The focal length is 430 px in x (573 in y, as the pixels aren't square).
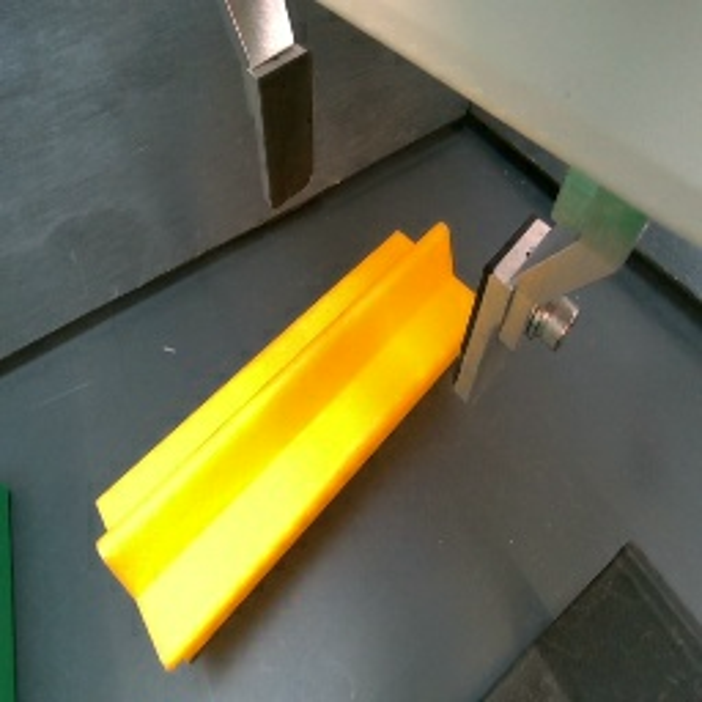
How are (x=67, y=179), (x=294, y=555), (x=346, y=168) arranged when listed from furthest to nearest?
1. (x=346, y=168)
2. (x=67, y=179)
3. (x=294, y=555)

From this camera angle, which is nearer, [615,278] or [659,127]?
[659,127]

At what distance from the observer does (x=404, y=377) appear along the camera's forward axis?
16.3 centimetres

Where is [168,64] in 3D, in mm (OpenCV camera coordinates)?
(-94, -118, 230)

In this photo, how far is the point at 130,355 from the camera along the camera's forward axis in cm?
22.3

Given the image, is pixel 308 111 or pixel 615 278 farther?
pixel 615 278

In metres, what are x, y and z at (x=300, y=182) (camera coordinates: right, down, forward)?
(-0.015, -0.047, 0.156)

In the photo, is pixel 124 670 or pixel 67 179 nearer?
pixel 124 670

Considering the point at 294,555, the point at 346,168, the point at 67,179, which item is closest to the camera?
the point at 294,555

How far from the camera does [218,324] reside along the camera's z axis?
0.229 meters

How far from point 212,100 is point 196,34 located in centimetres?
2.7

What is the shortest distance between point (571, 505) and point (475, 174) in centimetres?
16.9

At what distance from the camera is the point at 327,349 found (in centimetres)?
15.3

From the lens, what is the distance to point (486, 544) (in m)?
0.166

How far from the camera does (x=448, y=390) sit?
20.1 cm

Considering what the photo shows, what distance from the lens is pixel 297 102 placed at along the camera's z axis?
0.455 feet

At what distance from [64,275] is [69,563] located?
0.368ft

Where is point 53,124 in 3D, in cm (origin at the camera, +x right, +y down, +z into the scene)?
(-14.6, -8.7, 21.5)

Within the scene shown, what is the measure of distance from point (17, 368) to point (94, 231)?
0.067 metres

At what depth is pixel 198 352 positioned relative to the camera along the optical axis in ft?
0.724

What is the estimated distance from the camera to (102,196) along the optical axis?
0.225m

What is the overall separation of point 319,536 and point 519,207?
18.9cm
